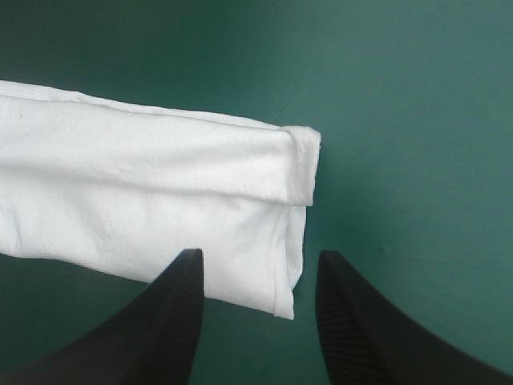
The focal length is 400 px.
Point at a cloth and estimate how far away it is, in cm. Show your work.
Position in the image: (113, 186)
Opposite edges: (135, 278), (161, 108)
Size in pixels = sqrt((161 - 135)^2 + (278 - 108)^2) = 172 px
Real size: about 12.0 cm
Distance from the camera = focal length * real size / size in pixels = 400 * 12.0 / 172 = 27.9 cm
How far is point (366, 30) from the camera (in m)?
0.25
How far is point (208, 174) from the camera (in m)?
0.25
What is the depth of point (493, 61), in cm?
23.8
